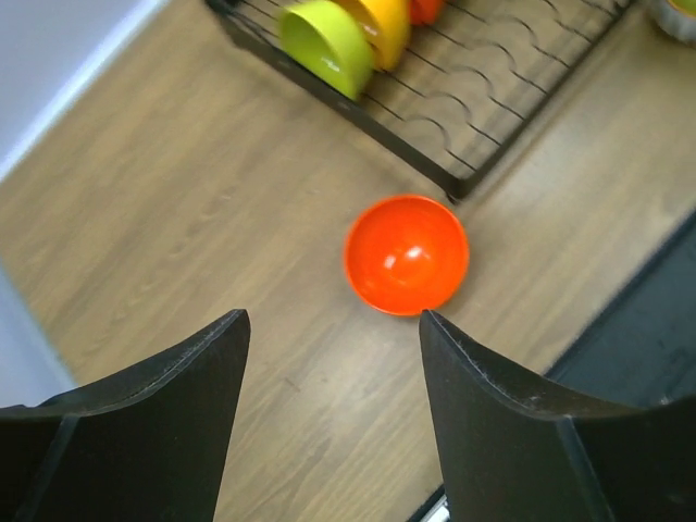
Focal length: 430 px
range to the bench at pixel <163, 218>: 53.4 cm
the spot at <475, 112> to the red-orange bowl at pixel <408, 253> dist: 17.8 cm
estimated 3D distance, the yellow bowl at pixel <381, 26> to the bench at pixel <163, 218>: 33.9 cm
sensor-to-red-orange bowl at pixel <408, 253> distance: 42.2 cm
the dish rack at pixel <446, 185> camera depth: 42.1 cm
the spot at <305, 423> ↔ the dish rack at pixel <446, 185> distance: 27.8 cm
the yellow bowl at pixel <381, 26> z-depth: 40.8 cm
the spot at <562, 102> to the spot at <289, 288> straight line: 35.0 cm
